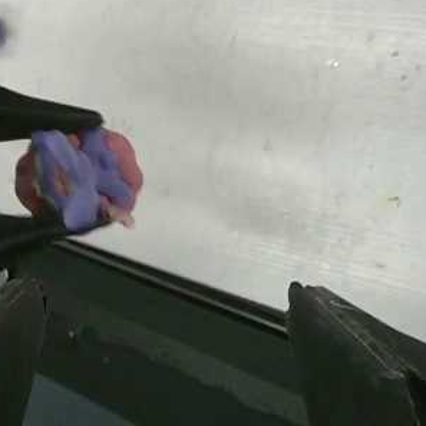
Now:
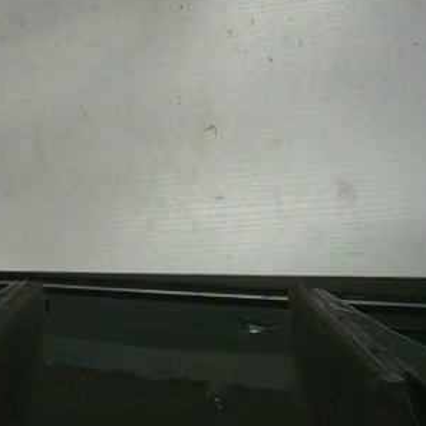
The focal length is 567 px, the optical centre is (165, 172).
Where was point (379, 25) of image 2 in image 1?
out of view
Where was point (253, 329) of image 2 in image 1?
hidden
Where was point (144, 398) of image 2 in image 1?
[235, 420]
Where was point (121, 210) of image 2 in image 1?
[274, 243]
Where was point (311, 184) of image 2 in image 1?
out of view
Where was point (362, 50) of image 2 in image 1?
out of view
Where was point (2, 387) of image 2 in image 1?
on the gripper
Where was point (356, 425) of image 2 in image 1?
on the gripper
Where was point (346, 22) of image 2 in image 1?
out of view
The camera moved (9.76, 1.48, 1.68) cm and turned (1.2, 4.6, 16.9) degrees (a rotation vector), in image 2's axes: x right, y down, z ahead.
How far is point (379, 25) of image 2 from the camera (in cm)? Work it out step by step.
Same point in image 1: out of view, so can't triangulate
Depth by eye ≈ 33.8 cm
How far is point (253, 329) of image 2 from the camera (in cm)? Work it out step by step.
Same point in image 1: hidden, so can't triangulate
Depth by eye ≈ 40.8 cm
